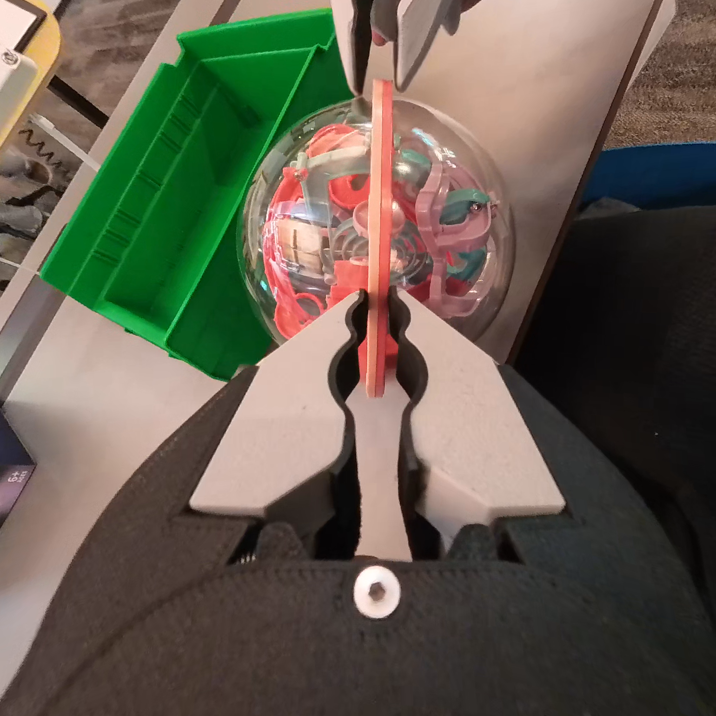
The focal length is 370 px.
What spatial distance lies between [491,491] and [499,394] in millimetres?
26

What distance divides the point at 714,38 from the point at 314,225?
140.7cm

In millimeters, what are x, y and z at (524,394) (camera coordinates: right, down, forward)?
(39, 8, 85)

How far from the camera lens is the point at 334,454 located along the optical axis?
7.4cm

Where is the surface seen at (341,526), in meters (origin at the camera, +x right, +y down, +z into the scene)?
(-0.010, 0.112, 0.265)

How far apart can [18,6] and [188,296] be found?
0.357 m

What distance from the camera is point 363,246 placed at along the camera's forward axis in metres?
0.146

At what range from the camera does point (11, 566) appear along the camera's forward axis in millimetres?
433

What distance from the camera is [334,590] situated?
2.05 inches

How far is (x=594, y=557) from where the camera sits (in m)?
0.057

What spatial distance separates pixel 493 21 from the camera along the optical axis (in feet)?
1.054

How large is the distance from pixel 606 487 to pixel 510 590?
3.0cm

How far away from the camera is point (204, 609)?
0.051m

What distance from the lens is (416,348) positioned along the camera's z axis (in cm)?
10.0

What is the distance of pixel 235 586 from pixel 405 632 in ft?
0.075

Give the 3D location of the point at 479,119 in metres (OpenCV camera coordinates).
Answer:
(0.105, -0.207, 0.303)

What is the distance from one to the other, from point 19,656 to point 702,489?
56.9 cm

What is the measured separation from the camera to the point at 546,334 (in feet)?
1.086
